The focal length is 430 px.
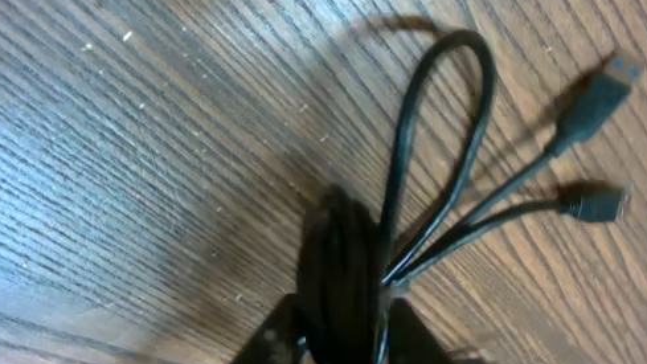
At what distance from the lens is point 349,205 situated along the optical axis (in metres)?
0.16

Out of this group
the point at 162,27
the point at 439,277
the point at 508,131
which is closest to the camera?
the point at 162,27

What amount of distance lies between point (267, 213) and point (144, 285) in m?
0.05

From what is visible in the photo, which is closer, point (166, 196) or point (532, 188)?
point (166, 196)

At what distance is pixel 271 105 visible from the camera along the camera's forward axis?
0.14 metres

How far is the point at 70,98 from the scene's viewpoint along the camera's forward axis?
12.1cm

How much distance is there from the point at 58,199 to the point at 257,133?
0.203ft

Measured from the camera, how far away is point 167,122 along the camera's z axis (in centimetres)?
13.0

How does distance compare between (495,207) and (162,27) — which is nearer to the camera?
(162,27)

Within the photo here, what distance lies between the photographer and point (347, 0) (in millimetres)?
126

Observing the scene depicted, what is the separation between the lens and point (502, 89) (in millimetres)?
152

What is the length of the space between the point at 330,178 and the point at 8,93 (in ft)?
0.31

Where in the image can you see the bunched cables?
(344, 250)

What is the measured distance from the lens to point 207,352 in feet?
0.57

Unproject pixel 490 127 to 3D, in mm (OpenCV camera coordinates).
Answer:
(63, -21, 158)

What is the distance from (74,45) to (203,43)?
0.03 m

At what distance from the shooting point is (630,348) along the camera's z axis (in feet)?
0.84

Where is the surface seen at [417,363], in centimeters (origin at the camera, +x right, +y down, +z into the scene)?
(1.4, 2.8, 6.6)
